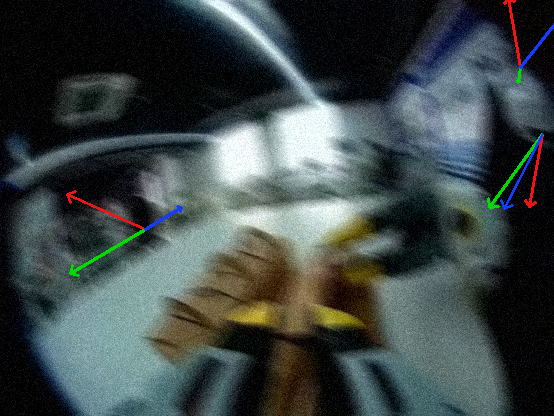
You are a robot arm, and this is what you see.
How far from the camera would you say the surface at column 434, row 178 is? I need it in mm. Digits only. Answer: 1137
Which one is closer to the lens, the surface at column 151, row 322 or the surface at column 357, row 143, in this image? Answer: surface at column 151, row 322
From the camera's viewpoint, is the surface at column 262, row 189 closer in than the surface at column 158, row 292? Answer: no
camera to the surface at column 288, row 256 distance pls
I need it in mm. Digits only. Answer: 362
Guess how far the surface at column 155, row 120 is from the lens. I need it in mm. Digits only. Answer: 2354
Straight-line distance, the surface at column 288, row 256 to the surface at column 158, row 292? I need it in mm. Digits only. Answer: 360
